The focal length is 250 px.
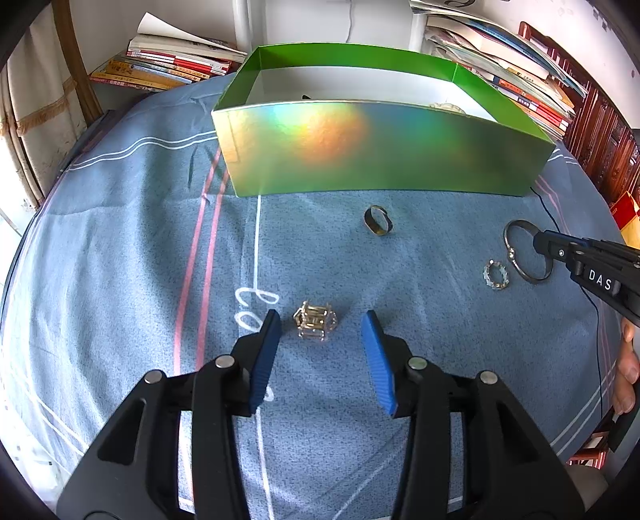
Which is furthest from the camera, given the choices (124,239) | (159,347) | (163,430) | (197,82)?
(197,82)

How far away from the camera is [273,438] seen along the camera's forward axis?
0.095 meters

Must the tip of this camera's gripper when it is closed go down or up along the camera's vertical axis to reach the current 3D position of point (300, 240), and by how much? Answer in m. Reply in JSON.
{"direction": "up", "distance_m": 0.044}

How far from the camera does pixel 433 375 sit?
0.067 metres

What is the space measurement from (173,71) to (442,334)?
0.524 m

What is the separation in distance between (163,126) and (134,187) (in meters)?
0.126

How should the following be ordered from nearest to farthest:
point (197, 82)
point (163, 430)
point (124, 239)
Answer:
point (163, 430) → point (124, 239) → point (197, 82)

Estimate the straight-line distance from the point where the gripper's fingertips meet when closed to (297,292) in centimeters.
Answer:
2.0

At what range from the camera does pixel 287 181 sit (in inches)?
6.56

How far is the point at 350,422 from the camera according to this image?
0.100m

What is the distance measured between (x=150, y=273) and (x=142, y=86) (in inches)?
16.85

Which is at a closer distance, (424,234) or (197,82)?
(424,234)

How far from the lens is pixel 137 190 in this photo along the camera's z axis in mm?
180

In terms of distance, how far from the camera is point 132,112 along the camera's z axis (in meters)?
0.299

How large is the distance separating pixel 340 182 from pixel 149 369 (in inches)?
7.00

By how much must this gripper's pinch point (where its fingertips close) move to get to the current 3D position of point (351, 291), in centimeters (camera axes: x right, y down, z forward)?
(1.8, -1.3, 0.9)

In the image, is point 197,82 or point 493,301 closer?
point 493,301

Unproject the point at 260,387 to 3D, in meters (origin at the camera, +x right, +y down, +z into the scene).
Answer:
(-0.021, 0.046, 0.075)

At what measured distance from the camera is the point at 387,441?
0.308 feet

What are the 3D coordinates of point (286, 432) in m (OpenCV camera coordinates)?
(-0.016, 0.087, 0.097)

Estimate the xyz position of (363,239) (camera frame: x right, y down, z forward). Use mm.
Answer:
(28, -10, 158)

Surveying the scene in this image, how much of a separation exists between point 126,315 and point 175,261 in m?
0.053

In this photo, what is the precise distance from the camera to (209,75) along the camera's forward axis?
318 millimetres

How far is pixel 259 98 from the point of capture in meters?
0.238

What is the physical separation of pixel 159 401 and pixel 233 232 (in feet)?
0.402

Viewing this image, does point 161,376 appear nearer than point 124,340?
Yes

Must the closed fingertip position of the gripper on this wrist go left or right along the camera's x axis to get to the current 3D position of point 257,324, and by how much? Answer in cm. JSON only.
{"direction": "left", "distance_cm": 3.4}
